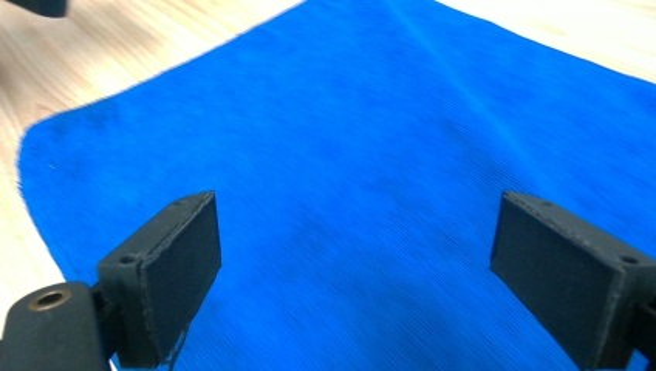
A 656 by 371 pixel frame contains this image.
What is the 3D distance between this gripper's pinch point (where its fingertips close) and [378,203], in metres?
0.052

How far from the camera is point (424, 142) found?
0.178 m

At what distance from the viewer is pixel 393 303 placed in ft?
0.449

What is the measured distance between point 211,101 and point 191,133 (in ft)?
0.089

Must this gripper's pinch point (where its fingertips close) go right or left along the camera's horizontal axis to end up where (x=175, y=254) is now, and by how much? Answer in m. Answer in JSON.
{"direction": "left", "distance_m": 0.042}

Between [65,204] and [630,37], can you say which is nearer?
[65,204]

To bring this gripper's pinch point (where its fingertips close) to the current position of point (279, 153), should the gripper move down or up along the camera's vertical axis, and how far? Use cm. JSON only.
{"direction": "up", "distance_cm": 2.6}

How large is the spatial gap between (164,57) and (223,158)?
0.109m

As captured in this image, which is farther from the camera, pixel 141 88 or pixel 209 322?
pixel 141 88

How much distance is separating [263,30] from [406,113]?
0.130 metres

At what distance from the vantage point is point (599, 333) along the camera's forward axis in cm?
6.3

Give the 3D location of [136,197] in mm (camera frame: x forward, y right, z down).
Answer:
(170, -96, 5)

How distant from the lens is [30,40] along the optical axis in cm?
25.3

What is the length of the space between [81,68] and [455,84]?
25.1 centimetres

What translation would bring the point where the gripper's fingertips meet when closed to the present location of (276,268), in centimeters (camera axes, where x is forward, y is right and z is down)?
(3.4, -3.1, 2.8)

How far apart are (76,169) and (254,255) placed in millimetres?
115

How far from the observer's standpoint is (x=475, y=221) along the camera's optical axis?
153mm

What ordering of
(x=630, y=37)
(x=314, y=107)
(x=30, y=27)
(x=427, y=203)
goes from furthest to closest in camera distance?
(x=30, y=27), (x=630, y=37), (x=314, y=107), (x=427, y=203)

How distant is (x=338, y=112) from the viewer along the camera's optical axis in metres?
0.194

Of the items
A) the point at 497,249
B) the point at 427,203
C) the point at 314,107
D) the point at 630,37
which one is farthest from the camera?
the point at 630,37

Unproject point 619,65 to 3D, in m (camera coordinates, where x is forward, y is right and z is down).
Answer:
(0.212, 0.186, -0.077)

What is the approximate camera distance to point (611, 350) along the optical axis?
0.206 ft

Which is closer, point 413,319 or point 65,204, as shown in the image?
point 413,319

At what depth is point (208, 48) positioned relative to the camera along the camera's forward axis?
238mm

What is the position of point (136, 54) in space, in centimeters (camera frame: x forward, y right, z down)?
(23.8, -13.5, -9.4)

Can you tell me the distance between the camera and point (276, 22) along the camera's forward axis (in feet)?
0.821

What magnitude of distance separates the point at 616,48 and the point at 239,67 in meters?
0.250
